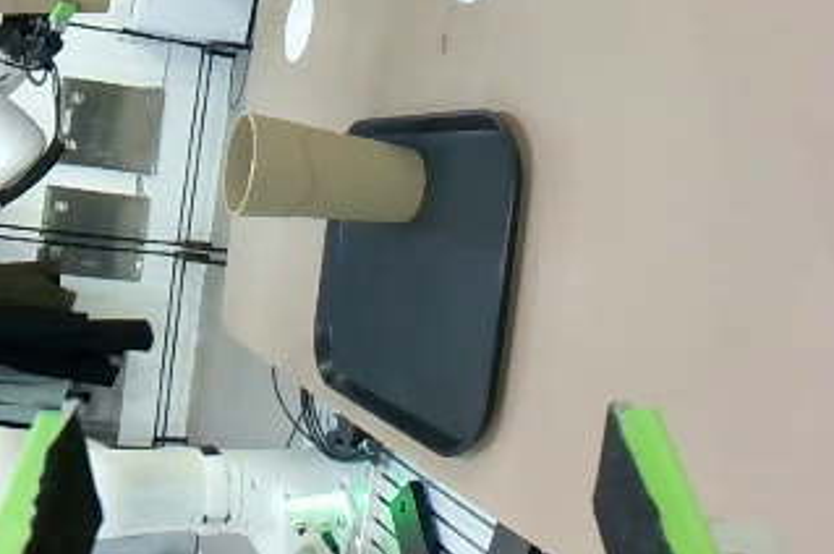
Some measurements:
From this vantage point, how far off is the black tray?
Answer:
78.9 centimeters
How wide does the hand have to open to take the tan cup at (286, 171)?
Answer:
7.3 centimeters
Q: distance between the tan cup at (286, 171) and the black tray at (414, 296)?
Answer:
15.9 centimeters
